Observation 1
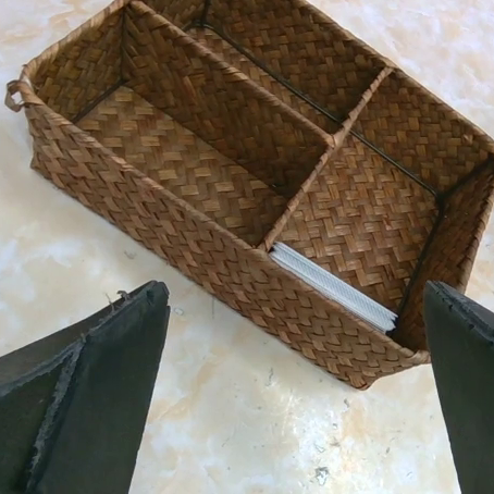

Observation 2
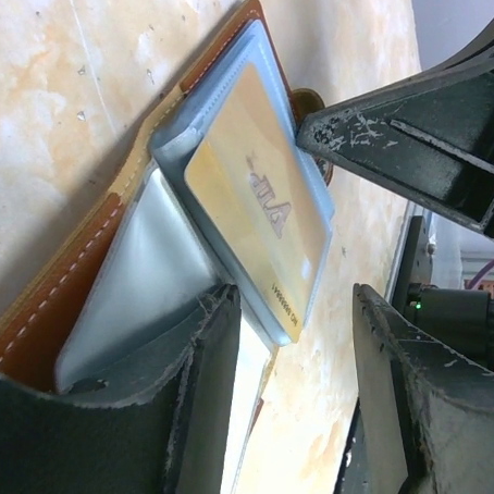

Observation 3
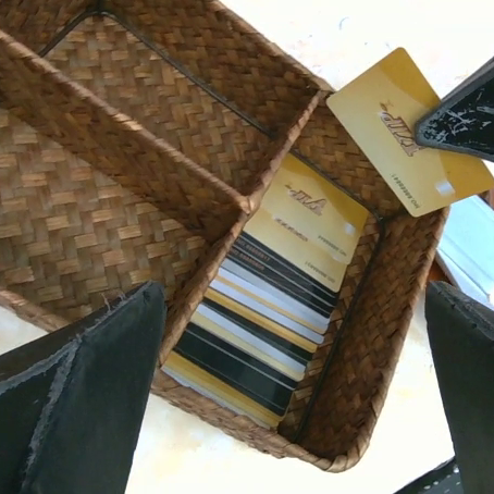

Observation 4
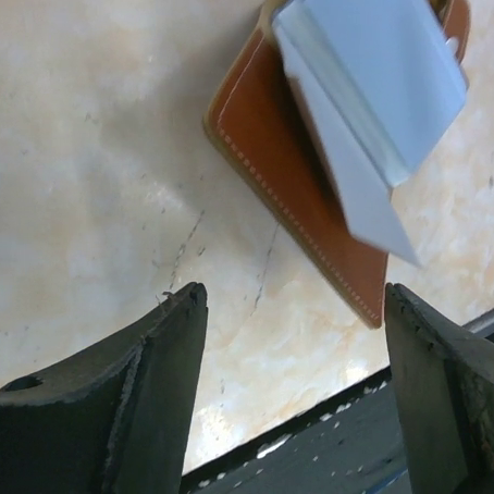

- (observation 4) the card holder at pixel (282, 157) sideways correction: Left by 4 mm
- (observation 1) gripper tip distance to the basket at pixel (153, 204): 127 mm
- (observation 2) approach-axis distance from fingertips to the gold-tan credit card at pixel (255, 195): 23 mm
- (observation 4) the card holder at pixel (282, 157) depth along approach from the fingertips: 30 mm
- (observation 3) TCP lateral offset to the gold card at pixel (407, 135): Right by 57 mm
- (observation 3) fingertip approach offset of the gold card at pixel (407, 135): 110 mm
